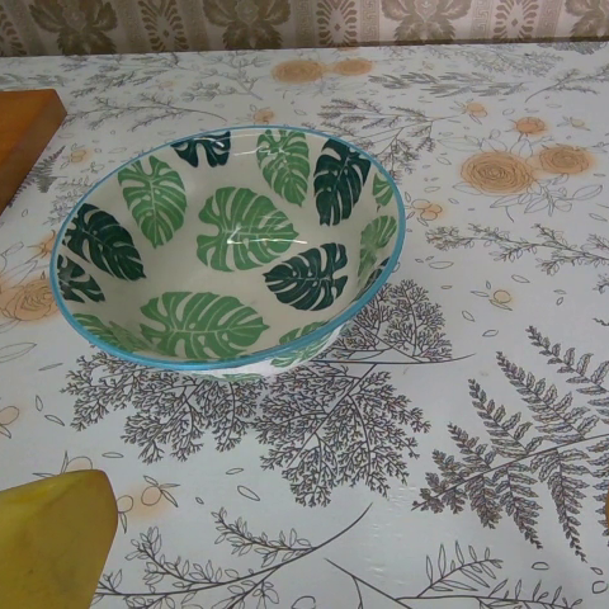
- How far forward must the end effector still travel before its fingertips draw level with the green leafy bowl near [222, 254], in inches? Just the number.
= 5.5
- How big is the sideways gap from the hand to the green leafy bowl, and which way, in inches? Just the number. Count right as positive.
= -2.3
